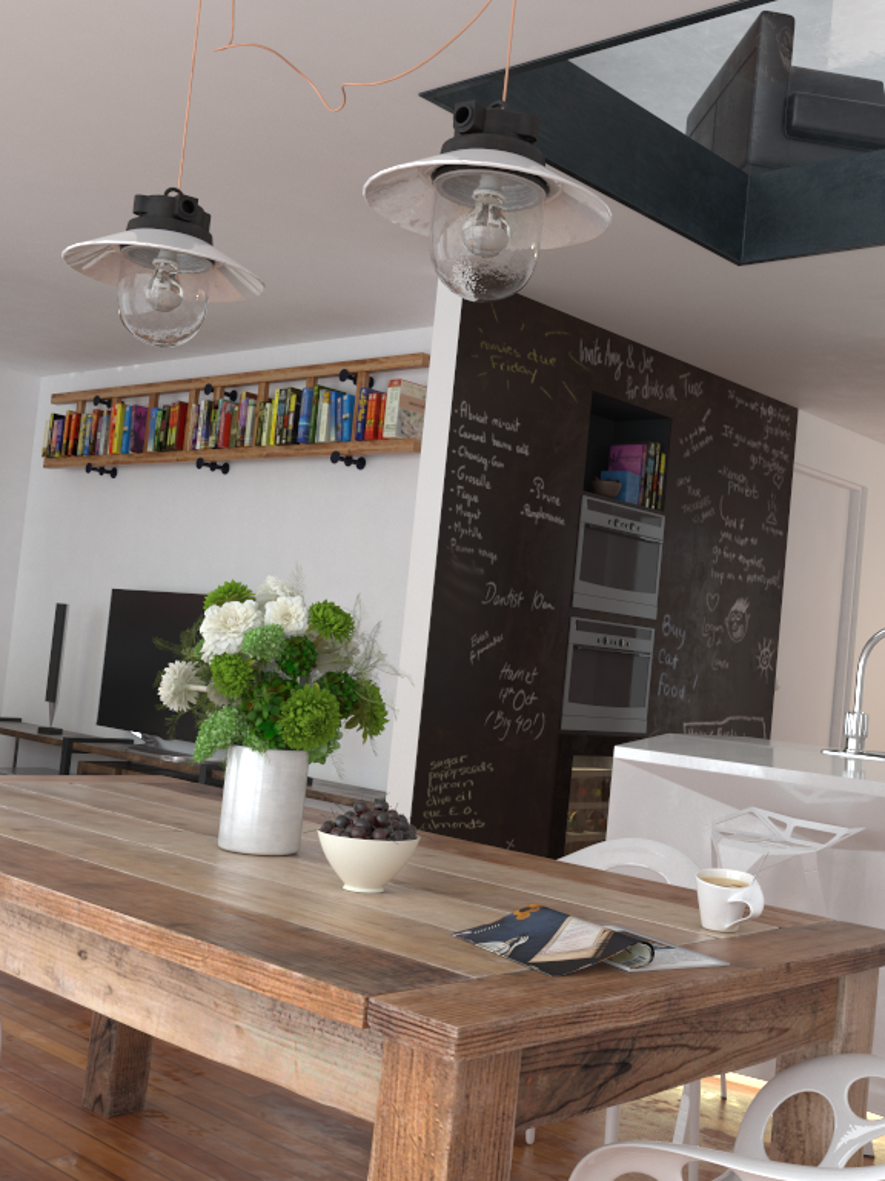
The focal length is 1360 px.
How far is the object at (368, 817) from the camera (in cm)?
194.0
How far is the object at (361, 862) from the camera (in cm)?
193.8
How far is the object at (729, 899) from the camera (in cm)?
187.5
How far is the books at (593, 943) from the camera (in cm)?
166.3
